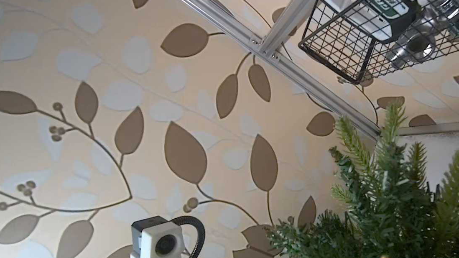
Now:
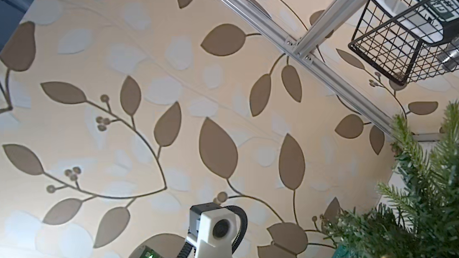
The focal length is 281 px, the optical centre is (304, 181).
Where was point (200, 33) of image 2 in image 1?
[160, 33]
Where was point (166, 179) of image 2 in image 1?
[131, 188]
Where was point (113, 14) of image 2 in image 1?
[62, 15]
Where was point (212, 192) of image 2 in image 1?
[181, 198]
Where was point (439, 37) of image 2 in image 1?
[387, 35]
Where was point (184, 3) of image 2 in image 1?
[140, 3]
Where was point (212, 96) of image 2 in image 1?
[176, 99]
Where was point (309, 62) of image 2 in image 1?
[276, 60]
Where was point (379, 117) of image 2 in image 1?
[350, 114]
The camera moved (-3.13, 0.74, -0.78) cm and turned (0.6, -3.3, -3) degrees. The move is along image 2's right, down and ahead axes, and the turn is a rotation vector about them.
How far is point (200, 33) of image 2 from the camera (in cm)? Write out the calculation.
Match in image 1: (160, 33)
Lens distortion: small, but non-square pixels can throw off triangulation
Depth ≈ 72.1 cm
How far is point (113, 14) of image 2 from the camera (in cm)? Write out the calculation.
Match in image 1: (62, 15)
Lens distortion: small, but non-square pixels can throw off triangulation
Depth ≈ 65.7 cm
